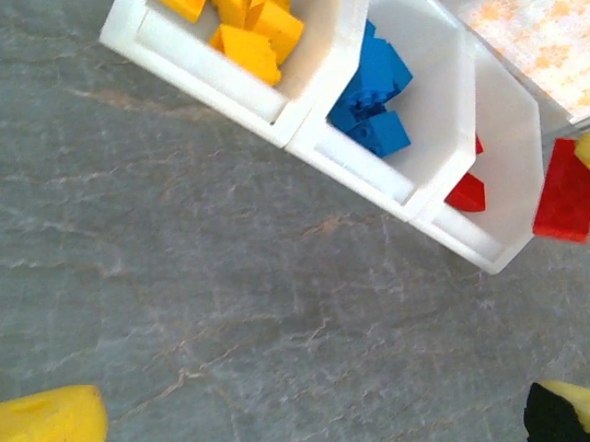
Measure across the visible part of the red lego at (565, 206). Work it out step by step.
Physical span: about 5.2 cm
Endpoints: (559, 239), (576, 157)
Span in the image = sqrt((576 - 559)^2 + (239 - 157)^2) = 84 px
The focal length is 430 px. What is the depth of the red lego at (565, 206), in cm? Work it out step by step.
Distance = focal length * physical span / span in the image = 430 * 5.2 / 84 = 26.6 cm
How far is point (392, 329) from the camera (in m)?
0.339
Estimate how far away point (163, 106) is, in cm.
26.8
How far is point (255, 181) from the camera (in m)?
0.296
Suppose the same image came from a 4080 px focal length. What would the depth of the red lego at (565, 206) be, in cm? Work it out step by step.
Distance = focal length * physical span / span in the image = 4080 * 5.2 / 84 = 252.6 cm
